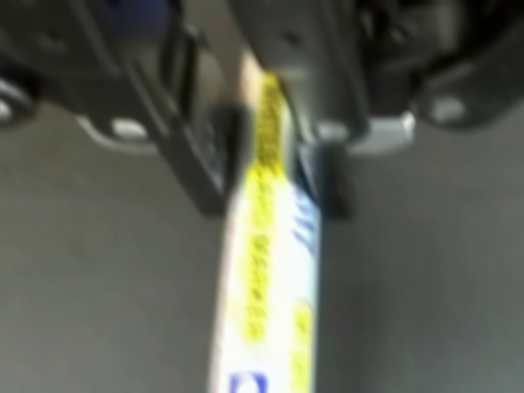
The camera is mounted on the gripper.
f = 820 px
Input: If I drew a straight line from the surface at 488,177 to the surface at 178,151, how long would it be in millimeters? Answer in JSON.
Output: {"estimate_mm": 77}
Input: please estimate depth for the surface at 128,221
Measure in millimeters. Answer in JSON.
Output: {"estimate_mm": 201}
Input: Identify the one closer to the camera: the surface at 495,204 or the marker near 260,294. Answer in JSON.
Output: {"estimate": "marker near 260,294"}
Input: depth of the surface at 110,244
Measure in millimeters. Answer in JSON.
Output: {"estimate_mm": 200}
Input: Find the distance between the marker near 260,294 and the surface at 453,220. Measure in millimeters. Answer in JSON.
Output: {"estimate_mm": 55}
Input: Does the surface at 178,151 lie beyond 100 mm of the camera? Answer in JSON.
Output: {"estimate": true}
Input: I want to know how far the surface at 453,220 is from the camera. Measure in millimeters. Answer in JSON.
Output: {"estimate_mm": 181}
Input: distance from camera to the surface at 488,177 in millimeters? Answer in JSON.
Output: {"estimate_mm": 184}
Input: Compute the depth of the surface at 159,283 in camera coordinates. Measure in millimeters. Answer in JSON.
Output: {"estimate_mm": 192}
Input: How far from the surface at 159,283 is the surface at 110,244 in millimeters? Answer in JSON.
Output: {"estimate_mm": 16}
